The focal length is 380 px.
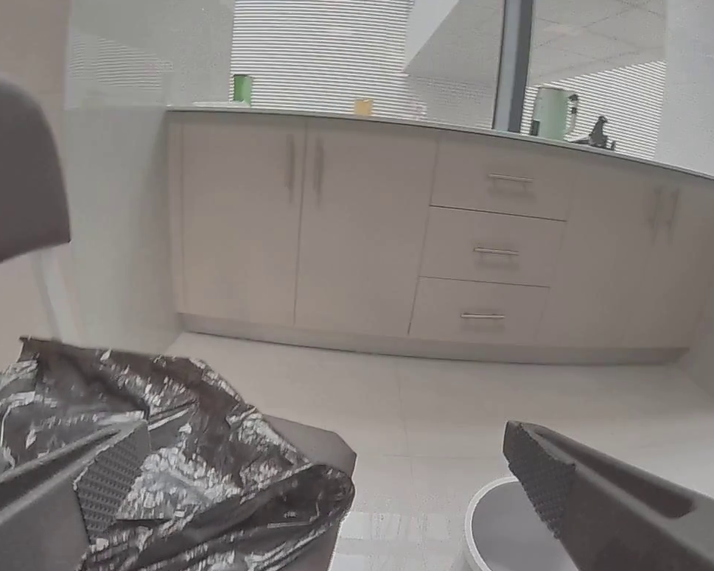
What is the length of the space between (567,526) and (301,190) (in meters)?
1.07

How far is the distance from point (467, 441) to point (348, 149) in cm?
87.2

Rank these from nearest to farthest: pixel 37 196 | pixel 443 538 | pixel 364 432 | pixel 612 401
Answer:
pixel 37 196, pixel 443 538, pixel 364 432, pixel 612 401

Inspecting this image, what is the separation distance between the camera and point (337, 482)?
0.29 m

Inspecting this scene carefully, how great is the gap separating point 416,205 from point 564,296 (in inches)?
23.68

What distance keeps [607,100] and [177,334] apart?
2.07 m

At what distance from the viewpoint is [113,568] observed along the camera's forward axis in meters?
0.20

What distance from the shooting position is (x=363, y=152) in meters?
1.02

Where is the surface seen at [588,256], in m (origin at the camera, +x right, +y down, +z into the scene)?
(0.760, -0.079, 1.152)

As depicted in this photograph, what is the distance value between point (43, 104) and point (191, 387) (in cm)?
57.1

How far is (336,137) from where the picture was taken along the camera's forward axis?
1.01 metres

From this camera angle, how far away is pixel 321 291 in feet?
3.93

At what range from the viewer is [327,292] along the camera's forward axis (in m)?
1.20

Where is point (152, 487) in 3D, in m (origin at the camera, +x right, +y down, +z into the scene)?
(-0.165, 0.173, 0.273)

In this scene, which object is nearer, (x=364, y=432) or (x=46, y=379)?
(x=46, y=379)

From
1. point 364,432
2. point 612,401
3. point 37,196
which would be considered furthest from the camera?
point 612,401

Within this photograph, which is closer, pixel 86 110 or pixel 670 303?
pixel 86 110

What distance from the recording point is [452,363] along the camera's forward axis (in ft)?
4.41

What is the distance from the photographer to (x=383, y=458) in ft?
3.04

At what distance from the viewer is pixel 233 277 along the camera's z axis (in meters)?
1.18

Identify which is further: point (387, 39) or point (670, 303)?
point (387, 39)

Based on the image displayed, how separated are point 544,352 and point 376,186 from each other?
871 mm

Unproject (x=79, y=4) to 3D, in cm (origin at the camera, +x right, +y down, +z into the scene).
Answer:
(-51.9, -52.1, 48.6)
